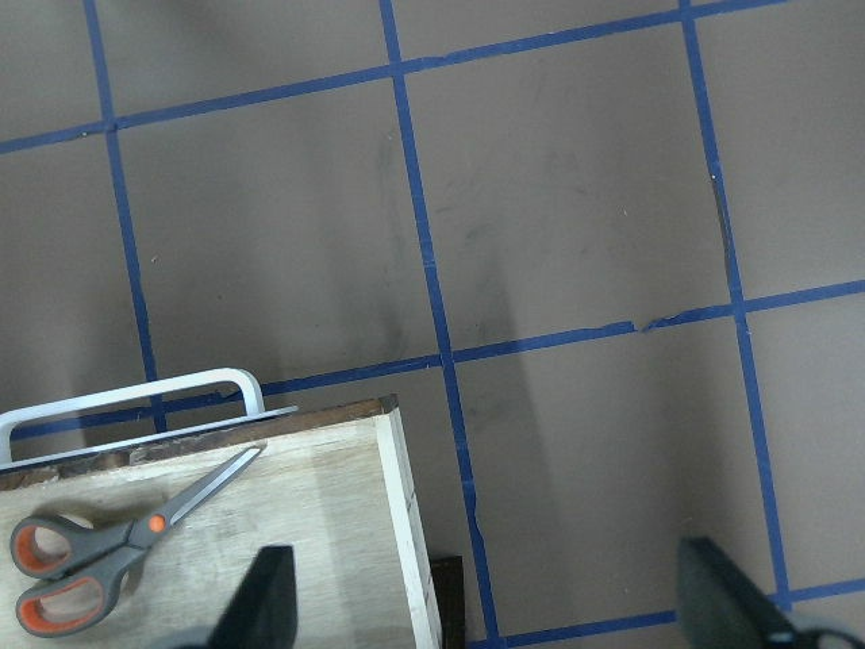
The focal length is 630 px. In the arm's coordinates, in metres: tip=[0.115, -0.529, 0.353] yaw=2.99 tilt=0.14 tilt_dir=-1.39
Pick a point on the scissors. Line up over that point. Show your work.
Scissors: pixel (83, 564)
Spot straight below the gripper: (472, 412)
Error right in the image: about -0.229 m
Error up in the image: about -0.070 m
Image right, in the arm's axes = (cos(yaw), sin(yaw)) = (cos(2.99), sin(2.99)) = (-0.989, 0.151)
Image up, in the arm's axes = (-sin(yaw), cos(yaw)) = (-0.151, -0.989)
Move = error right * image right + error up * image up = -0.229 * (-0.989, 0.151) + (-0.070) * (-0.151, -0.989) = (0.237, 0.035) m
New position = tip + move = (0.115, -0.529) + (0.237, 0.035) = (0.352, -0.494) m
Distance to move = sqrt(0.237^2 + 0.035^2) = 0.240 m
Lined up before the move (within 0.02 m)? 0.240 >= 0.02, so no
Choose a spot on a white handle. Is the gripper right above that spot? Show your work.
White handle: pixel (226, 375)
Spot straight below the gripper: (472, 412)
Error right in the image: about -0.143 m
Error up in the image: about 0.039 m
Image right, in the arm's axes = (cos(yaw), sin(yaw)) = (cos(2.99), sin(2.99)) = (-0.989, 0.151)
Image up, in the arm's axes = (-sin(yaw), cos(yaw)) = (-0.151, -0.989)
Move = error right * image right + error up * image up = -0.143 * (-0.989, 0.151) + 0.039 * (-0.151, -0.989) = (0.136, -0.060) m
New position = tip + move = (0.115, -0.529) + (0.136, -0.060) = (0.251, -0.589) m
Distance to move = sqrt(0.136^2 + (-0.060)^2) = 0.149 m
Lined up (within 0.02 m)? 0.149 >= 0.02, so no
